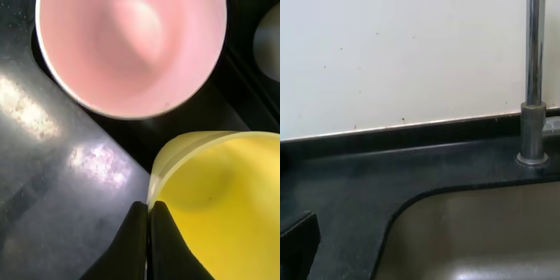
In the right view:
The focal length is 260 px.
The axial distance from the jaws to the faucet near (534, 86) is 29.9 centimeters.
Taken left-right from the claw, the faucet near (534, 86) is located 13.0 centimeters right.
